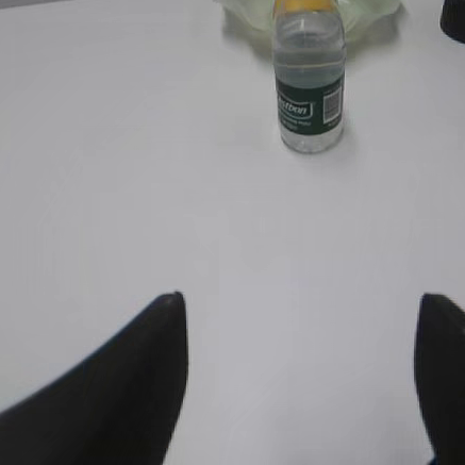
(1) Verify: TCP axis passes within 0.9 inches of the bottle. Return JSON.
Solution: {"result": false}
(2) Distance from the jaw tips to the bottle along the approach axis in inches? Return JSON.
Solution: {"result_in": 11.9}
